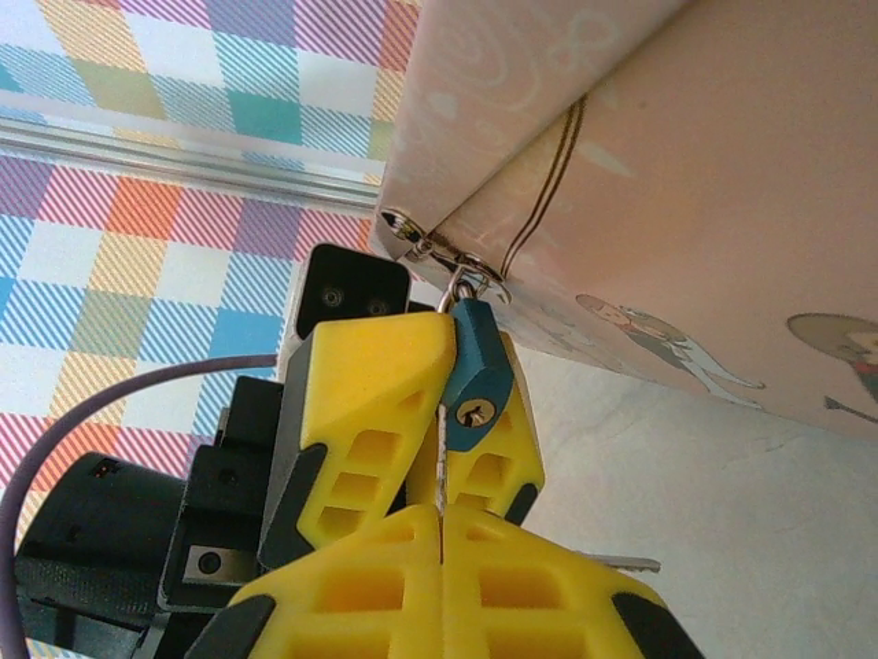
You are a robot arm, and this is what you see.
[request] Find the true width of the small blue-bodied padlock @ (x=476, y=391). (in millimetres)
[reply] 13
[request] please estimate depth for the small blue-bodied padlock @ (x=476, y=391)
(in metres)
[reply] 0.107
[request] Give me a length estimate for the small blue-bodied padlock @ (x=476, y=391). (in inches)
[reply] 1.3
